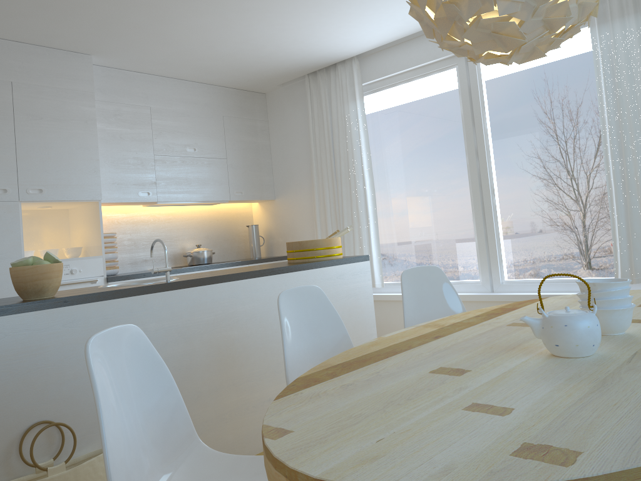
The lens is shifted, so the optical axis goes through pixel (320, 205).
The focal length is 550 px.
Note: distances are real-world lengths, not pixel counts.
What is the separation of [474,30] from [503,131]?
279 centimetres

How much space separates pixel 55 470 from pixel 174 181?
10.6 ft

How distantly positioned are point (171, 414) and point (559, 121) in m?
3.42

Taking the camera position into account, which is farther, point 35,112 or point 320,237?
point 320,237

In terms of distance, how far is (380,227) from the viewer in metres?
5.09

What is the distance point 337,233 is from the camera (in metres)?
3.67

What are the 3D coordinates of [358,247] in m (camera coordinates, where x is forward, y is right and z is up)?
(5.02, 0.34, -0.38)

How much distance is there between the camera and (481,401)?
3.72 ft

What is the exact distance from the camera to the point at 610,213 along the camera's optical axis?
365cm

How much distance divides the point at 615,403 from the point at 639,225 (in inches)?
112

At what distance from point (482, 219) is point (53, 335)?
10.5 feet

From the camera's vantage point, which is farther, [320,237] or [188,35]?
[320,237]

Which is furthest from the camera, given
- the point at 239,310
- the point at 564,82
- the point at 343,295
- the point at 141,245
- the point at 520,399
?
the point at 141,245

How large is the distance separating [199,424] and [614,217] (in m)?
2.86

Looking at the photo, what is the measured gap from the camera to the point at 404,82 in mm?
4858

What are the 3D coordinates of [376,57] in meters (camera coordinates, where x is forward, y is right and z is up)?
(4.97, 0.50, 1.33)

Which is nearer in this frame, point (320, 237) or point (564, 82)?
point (564, 82)

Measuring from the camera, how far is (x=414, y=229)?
484 cm

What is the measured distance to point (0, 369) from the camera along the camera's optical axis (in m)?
2.08

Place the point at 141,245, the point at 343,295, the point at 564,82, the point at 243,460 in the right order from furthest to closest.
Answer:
1. the point at 141,245
2. the point at 564,82
3. the point at 343,295
4. the point at 243,460

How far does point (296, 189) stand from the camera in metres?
5.69

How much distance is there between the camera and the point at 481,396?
1.17 m

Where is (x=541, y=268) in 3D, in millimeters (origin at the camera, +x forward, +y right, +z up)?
(4093, 1630, -464)
